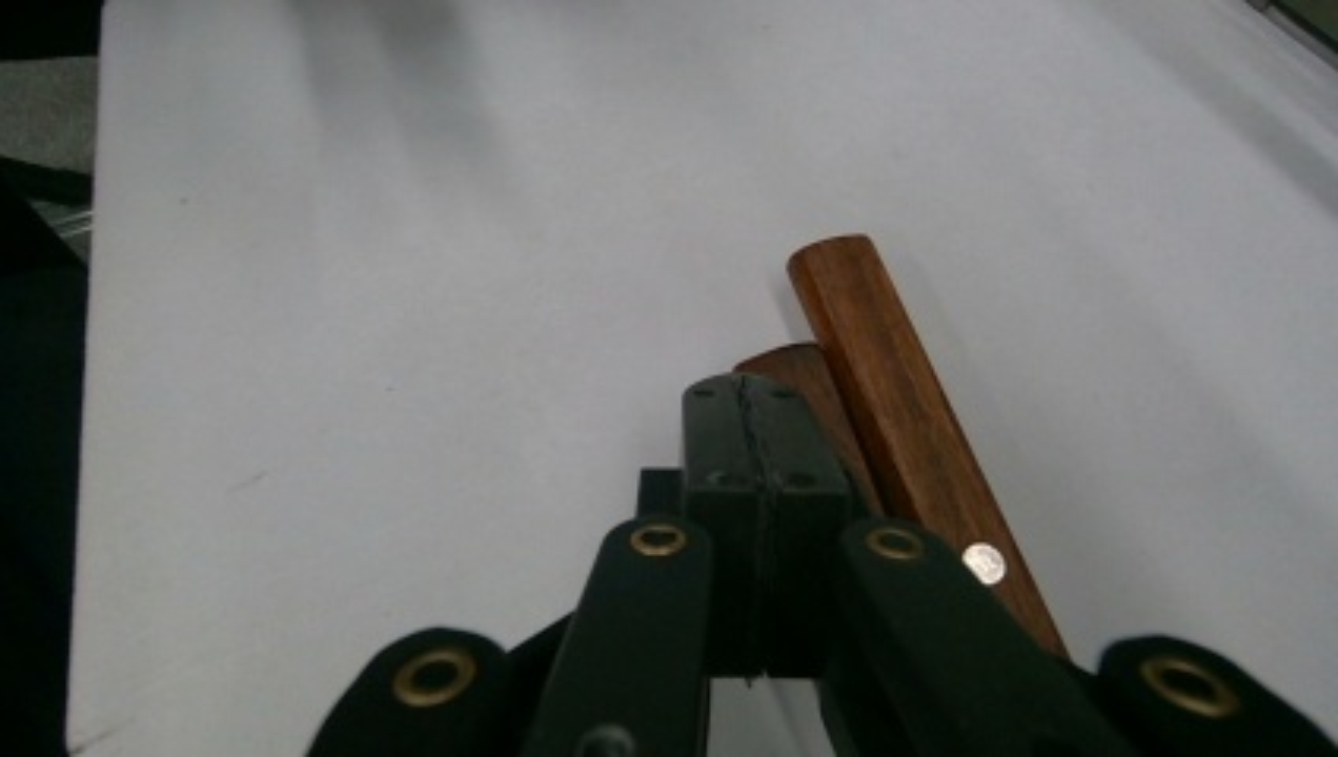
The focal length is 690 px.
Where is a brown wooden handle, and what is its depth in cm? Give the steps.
Location: (932, 484)
Opposite edges: (875, 479), (963, 437)
Span in the image = √((963 − 875)² + (479 − 437)²) = 98 px
Physical span ≈ 1.3 cm
Depth = focal length × physical span / span in the image = 690 × 1.3 / 98 = 9.2 cm
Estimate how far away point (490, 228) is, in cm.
14.6
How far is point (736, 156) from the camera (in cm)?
14.9
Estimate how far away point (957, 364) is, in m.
0.121
